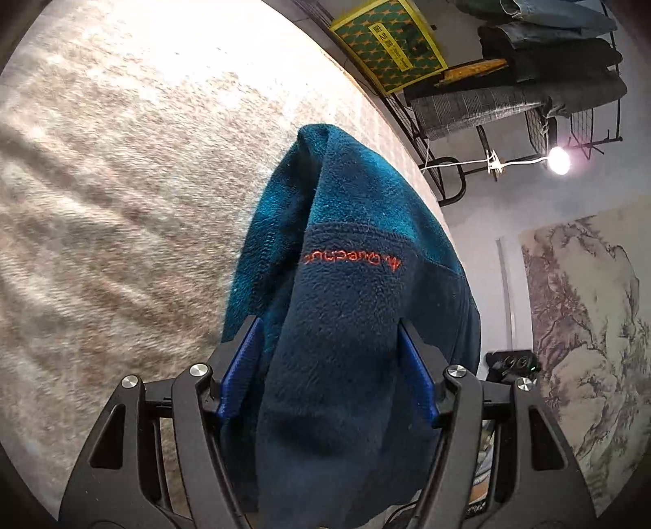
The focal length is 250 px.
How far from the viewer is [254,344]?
0.099 m

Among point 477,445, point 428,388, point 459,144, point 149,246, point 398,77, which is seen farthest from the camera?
point 459,144

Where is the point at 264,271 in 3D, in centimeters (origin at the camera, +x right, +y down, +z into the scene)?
(-3.3, 0.7, 12.8)

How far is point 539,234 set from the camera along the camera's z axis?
1.047 meters

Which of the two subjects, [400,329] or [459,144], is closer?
[400,329]

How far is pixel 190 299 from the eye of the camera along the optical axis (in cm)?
10.4

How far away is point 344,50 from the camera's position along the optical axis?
2.039 feet

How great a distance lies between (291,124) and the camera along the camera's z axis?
185 mm

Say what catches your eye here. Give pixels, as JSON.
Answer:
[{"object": "green-yellow box", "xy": [391, 45]}, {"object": "landscape wall hanging", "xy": [578, 346]}, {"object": "metal rack", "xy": [538, 132]}, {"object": "blue fleece garment", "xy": [346, 293]}, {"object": "bright lamp", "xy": [560, 161]}]

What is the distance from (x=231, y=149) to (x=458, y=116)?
81.0 centimetres

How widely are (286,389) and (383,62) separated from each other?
36.78 inches

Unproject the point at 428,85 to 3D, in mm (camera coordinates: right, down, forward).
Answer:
(373, -634, 702)

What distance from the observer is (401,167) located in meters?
0.361

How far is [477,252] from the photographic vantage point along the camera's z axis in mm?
1301

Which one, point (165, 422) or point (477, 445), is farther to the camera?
point (165, 422)

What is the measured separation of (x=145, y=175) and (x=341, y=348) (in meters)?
0.125

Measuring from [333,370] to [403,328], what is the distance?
3.8cm

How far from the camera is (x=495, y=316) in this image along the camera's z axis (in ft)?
3.488
